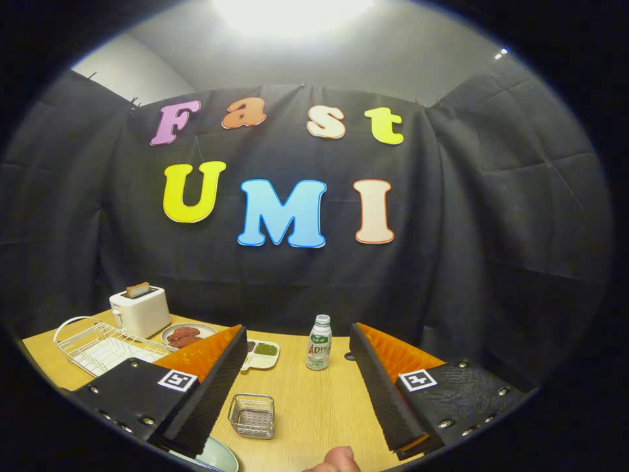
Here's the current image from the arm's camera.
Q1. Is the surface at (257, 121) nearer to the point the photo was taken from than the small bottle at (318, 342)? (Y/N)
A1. N

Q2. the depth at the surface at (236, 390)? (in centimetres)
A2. Approximately 34.7 cm

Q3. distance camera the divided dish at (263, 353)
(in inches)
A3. Approximately 20.9 in

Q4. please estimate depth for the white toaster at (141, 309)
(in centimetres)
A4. Approximately 45.3 cm

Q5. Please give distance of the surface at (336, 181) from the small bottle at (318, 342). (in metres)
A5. Approximately 0.664 m

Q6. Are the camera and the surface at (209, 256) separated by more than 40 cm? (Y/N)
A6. Y

